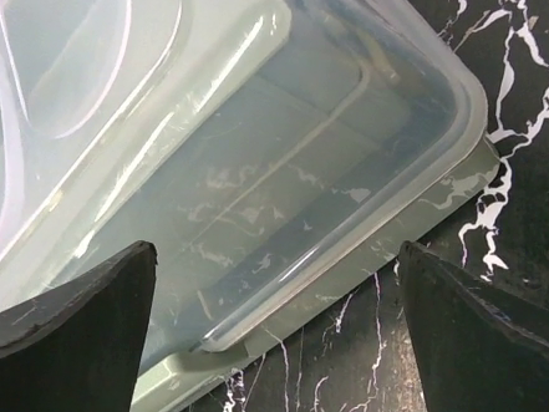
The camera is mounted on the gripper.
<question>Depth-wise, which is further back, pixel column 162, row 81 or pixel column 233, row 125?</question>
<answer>pixel column 233, row 125</answer>
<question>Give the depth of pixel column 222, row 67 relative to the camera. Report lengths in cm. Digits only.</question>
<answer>12.9</answer>
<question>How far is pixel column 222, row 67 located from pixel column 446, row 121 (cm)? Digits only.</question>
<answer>10.2</answer>
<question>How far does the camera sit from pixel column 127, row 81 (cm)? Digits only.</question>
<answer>13.8</answer>
